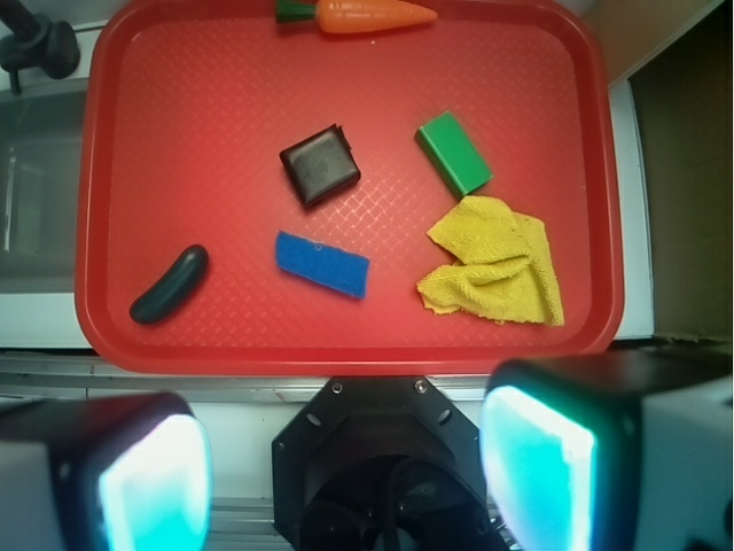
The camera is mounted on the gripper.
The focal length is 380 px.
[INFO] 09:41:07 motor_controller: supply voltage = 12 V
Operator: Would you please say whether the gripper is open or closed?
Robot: It is open
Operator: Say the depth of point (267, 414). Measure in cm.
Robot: Somewhere near 28.3 centimeters.
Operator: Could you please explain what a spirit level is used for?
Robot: A spirit level is used to check whether a surface is perfectly horizontal or vertical.
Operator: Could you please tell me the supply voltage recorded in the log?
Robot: 12 V
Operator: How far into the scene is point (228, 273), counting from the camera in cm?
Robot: I'd estimate 28.6 centimeters.
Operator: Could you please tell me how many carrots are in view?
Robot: One carrot
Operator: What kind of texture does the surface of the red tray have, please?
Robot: A fine crosshatch texture
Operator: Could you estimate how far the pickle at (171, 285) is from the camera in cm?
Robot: 25.7 centimeters, roughly.
